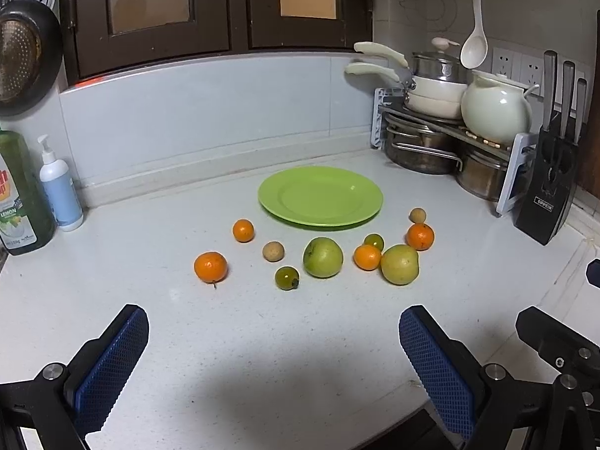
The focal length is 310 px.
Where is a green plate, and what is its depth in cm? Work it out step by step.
Position in the image: (311, 196)
Opposite edges: (258, 193), (383, 200)
Size in pixels = √((383 - 258)² + (200 - 193)²) = 125 px
True size ≈ 22.3 cm
Distance from the camera = focal length × true size / size in pixels = 310 × 22.3 / 125 = 55.3 cm
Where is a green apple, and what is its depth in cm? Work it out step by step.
Position in the image: (322, 259)
Opposite edges: (303, 257), (343, 257)
Size in pixels = 343 - 303 = 40 px
True size ≈ 5.0 cm
Distance from the camera = focal length × true size / size in pixels = 310 × 5.0 / 40 = 38.8 cm
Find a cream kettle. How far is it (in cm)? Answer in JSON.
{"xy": [495, 109], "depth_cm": 42.0}
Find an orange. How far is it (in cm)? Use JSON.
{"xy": [366, 254], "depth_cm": 38.0}
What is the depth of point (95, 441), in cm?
19.0
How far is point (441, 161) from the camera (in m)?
0.627
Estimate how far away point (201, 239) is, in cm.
46.5
